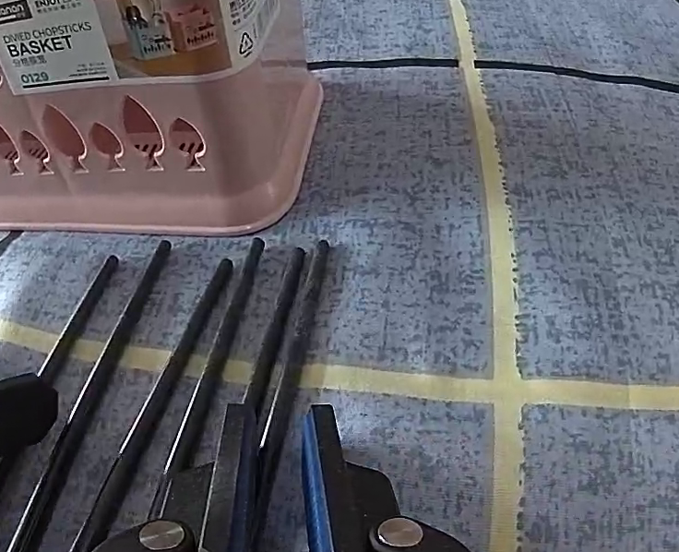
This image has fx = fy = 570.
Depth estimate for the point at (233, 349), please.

roughly 14.6 centimeters

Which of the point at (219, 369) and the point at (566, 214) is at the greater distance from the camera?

the point at (566, 214)

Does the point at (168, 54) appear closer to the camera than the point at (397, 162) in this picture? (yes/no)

yes

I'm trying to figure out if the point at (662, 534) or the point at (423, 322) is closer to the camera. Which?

the point at (662, 534)

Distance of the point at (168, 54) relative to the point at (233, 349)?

roughly 7.9 centimeters

